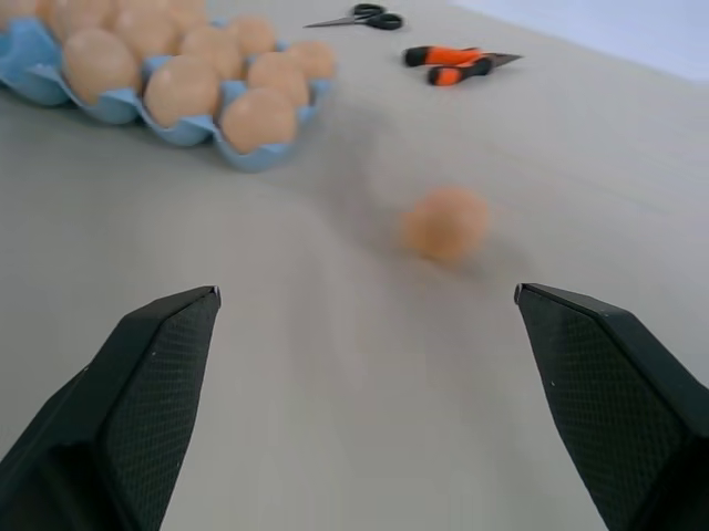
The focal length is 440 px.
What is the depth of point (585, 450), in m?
0.075
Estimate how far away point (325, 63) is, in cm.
35.1
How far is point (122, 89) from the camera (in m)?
0.280
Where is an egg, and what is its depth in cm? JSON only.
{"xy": [183, 87], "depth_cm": 27.8}
